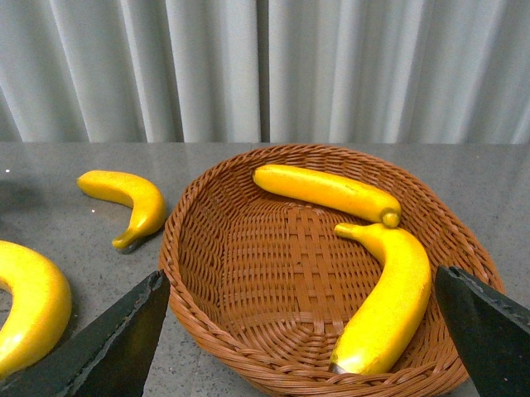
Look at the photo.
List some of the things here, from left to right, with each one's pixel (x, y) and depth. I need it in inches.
yellow banana: [39, 315], 9.4 in
yellow banana: [147, 204], 15.1 in
brown wicker basket: [263, 282], 11.9 in
yellow banana: [367, 202], 13.8 in
yellow banana: [373, 341], 8.0 in

